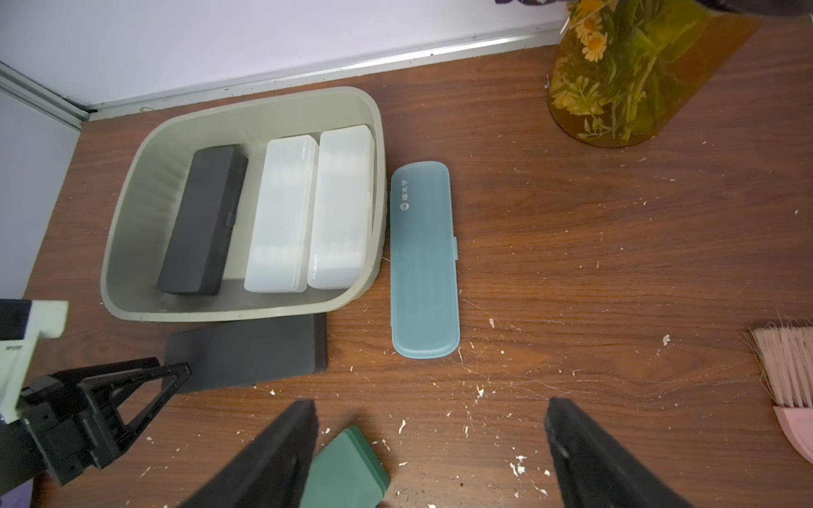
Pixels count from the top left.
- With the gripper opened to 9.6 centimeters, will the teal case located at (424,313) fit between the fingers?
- yes
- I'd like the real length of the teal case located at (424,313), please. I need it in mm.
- approximately 218 millimeters
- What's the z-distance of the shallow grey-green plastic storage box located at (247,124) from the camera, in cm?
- approximately 39.1 centimeters
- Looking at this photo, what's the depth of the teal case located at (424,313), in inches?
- approximately 12.3 inches
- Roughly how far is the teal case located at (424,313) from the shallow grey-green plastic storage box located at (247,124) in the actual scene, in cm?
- approximately 34.2 centimeters
